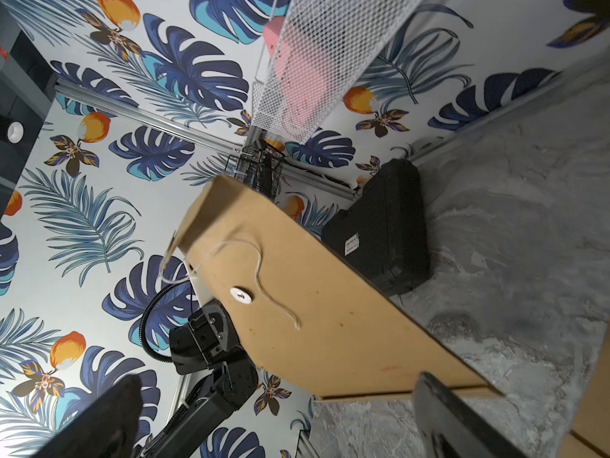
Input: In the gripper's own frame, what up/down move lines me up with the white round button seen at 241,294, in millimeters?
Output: Move 125 millimeters down.
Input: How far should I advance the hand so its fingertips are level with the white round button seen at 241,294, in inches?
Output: Still 8.1 inches.
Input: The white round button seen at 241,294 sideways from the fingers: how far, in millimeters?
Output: Should be 49 millimeters left.
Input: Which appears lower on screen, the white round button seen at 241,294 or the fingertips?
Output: In the picture, the fingertips appear lower than the white round button seen at 241,294.
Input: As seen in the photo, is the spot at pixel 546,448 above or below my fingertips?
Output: In the photo, the spot at pixel 546,448 is below the fingertips.
